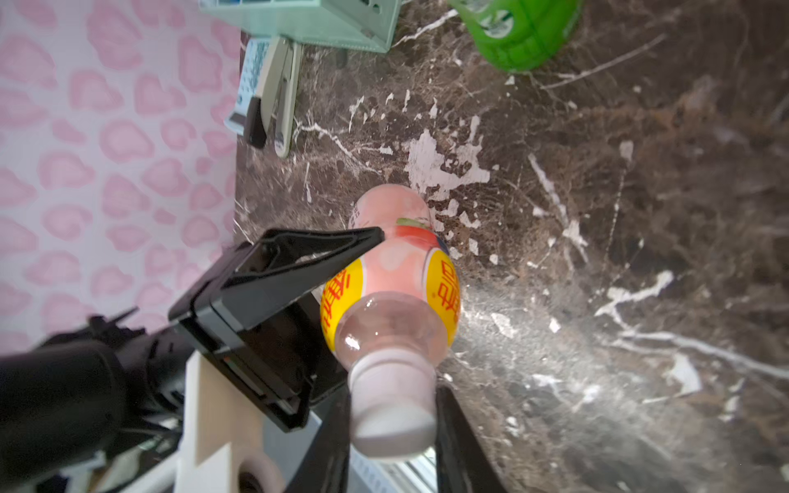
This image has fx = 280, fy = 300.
(1) Would the camera flash's light be weaker by the time it reached the green bottle at (519,31) than at the white cap at (393,375)?
Solution: yes
(2) Suppose a calibration error shifted a marker from the green bottle at (519,31) to the white cap at (393,375). In which direction is the shift, right or left?
Solution: left
(3) Someone directly in front of the camera, looking back at it, wants to face the green bottle at (519,31). Should they turn left or right?
Solution: left
(4) At a constant speed, which of the green bottle at (519,31) or the white cap at (393,375) would the camera reach sooner if heading straight for it?
Solution: the white cap
